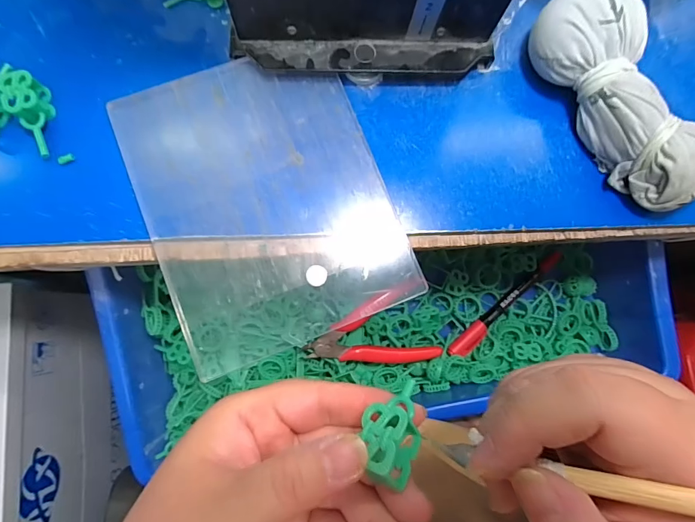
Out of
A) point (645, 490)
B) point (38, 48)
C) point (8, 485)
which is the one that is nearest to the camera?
point (645, 490)

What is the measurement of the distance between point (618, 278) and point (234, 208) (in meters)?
0.322

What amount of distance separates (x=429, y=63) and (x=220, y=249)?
16.4cm

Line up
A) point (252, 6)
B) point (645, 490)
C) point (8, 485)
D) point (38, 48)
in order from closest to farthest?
point (645, 490), point (252, 6), point (38, 48), point (8, 485)

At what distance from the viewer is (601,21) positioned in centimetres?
21.2

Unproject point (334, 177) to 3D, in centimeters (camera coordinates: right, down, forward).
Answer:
(-0.8, -4.9, 23.4)

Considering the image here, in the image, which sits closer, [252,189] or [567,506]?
[567,506]

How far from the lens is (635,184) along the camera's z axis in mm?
228

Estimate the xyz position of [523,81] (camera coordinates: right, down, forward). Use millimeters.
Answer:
(112, -114, 251)

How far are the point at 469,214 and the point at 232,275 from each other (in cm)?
14.3

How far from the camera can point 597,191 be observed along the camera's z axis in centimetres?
24.3

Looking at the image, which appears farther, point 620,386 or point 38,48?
point 38,48

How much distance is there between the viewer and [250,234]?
0.227m

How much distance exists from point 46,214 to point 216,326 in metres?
0.152

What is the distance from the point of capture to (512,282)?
371 mm

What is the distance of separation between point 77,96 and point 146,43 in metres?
0.052

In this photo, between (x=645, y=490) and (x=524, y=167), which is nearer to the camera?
(x=645, y=490)

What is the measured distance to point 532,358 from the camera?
34.2 centimetres

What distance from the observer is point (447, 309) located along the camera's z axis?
0.371 metres

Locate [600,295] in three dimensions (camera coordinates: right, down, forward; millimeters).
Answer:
(232, 32, 363)

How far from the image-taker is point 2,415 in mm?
350

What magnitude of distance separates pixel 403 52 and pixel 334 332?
219 mm

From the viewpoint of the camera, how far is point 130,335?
1.011 ft
